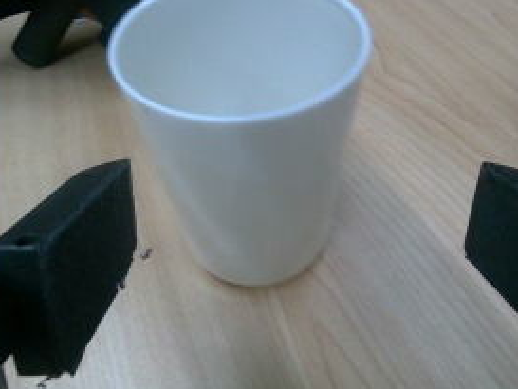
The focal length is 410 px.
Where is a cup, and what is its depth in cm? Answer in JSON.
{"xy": [238, 52], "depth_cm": 15.5}
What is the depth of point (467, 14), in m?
0.304
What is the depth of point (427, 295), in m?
0.170
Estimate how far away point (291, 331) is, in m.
0.163
